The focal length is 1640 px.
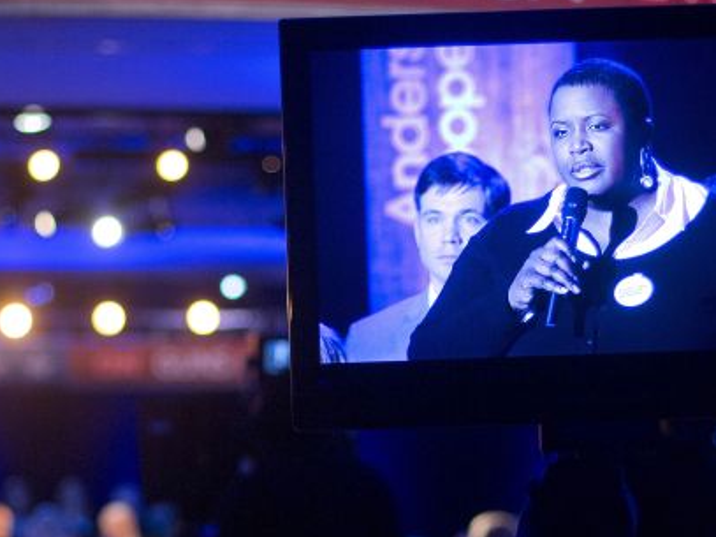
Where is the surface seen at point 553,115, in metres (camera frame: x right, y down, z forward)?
(0.22, -0.17, 1.85)

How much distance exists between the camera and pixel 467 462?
1432 cm

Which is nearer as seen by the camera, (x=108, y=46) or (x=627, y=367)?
(x=627, y=367)

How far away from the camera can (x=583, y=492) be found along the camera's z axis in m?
1.80

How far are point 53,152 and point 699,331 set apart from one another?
7.45m

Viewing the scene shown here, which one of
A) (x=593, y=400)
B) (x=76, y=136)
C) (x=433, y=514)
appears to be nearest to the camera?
(x=593, y=400)

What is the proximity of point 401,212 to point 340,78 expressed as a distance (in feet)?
0.54

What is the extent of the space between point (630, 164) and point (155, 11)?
3056 mm

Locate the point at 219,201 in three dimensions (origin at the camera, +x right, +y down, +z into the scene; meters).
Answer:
(-0.91, -0.44, 10.79)

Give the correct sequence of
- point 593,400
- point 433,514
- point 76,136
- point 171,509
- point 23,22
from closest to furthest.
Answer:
point 593,400 → point 23,22 → point 76,136 → point 171,509 → point 433,514

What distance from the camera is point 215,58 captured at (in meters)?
6.13

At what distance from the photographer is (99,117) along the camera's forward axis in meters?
8.12

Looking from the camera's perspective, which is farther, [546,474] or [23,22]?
[23,22]

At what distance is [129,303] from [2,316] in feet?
5.87

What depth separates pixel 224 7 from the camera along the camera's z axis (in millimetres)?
4725

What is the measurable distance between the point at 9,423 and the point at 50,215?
20.1ft

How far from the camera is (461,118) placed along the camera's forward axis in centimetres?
184

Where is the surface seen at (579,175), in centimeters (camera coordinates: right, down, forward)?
(25, -10, 184)

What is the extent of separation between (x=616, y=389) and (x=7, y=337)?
1186 cm

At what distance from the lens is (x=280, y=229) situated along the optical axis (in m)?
10.8

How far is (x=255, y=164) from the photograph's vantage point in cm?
888

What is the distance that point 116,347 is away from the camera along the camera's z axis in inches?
528
